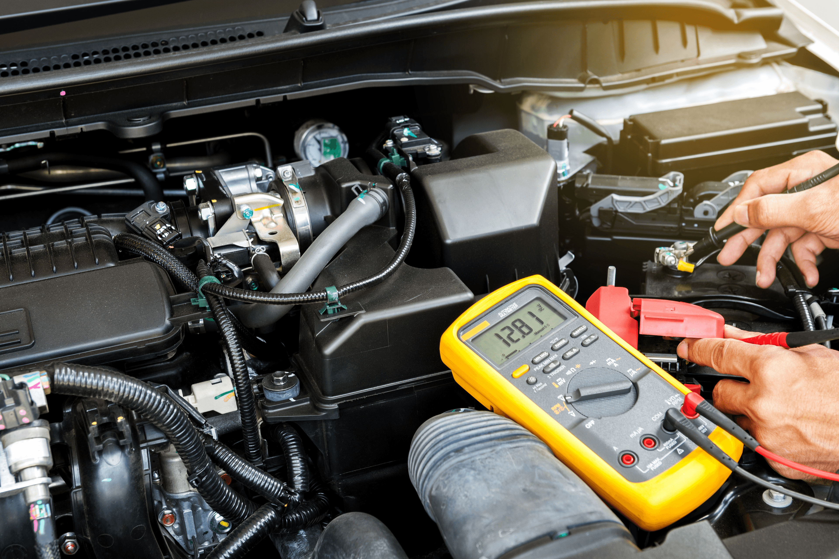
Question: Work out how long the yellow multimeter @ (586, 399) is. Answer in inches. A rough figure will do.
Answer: 8 inches.

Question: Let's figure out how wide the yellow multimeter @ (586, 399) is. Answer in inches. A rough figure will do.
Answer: 3 inches.

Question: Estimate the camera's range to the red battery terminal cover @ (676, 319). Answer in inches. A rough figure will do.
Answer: 29 inches.

